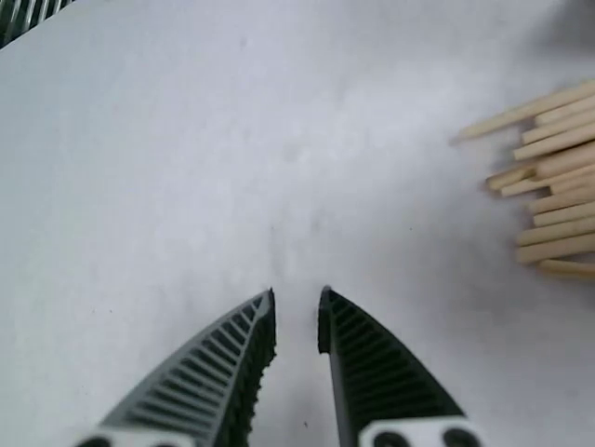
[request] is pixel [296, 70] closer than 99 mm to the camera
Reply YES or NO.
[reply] NO
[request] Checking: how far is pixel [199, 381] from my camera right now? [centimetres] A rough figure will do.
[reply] Pixel [199, 381] sits about 9 cm away.
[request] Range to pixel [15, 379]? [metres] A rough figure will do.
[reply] Roughly 0.22 m.
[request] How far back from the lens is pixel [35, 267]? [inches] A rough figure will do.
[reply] Somewhere near 10 in.
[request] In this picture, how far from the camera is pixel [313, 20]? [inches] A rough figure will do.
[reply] 9 in.
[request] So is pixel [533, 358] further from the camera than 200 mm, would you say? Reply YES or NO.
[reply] NO
